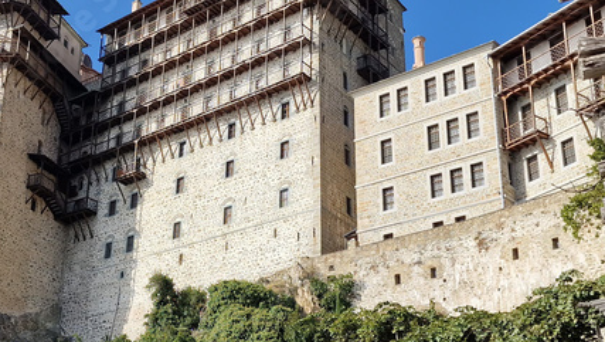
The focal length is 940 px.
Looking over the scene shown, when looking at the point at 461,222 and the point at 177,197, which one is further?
the point at 177,197

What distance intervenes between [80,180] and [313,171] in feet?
45.0

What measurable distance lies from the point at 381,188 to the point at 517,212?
332 inches

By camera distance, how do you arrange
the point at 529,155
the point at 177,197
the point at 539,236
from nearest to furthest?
1. the point at 539,236
2. the point at 529,155
3. the point at 177,197

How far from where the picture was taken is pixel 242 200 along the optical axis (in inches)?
1560

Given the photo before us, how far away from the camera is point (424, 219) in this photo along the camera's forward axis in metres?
36.1

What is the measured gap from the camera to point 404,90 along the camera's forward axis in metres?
39.8

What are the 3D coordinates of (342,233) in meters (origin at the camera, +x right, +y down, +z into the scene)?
(1.53, 2.49, 37.90)

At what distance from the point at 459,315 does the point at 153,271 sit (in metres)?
16.9

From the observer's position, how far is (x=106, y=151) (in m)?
44.7

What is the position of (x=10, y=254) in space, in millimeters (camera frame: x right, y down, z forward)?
(-12986, 3697, 40696)

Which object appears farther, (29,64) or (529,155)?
(29,64)

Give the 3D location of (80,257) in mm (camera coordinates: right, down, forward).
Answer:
(-10402, 4030, 43188)

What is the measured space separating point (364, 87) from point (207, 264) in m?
10.3

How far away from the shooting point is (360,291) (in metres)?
32.6

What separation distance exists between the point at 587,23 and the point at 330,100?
1085 cm

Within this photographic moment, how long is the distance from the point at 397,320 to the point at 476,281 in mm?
4075

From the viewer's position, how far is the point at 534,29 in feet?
117

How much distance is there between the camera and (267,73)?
4198cm

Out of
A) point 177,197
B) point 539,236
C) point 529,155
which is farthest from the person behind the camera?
point 177,197

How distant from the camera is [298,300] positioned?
33.6 m

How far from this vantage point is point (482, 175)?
3534 cm
